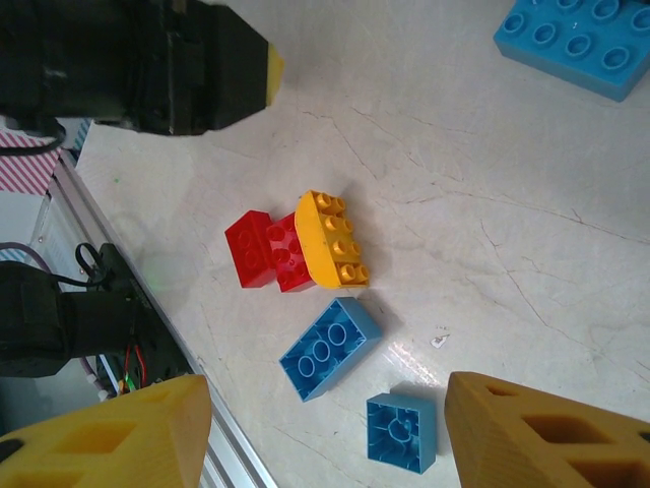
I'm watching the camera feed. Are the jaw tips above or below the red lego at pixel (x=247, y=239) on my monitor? below
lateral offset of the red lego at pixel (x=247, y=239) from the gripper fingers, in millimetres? left 55 mm
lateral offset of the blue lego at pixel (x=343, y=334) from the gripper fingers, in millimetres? right 12 mm
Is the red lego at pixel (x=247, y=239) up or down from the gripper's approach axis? down
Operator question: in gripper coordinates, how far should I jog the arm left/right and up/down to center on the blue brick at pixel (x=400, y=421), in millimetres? right 41 mm, then down 107 mm
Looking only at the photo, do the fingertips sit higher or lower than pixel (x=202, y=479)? higher
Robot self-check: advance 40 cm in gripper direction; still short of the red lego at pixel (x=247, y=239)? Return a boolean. false
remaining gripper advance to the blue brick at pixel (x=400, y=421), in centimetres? roughly 8 cm
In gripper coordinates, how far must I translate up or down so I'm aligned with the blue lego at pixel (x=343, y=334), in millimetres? down 85 mm
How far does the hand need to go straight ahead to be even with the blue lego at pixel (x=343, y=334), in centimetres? roughly 13 cm
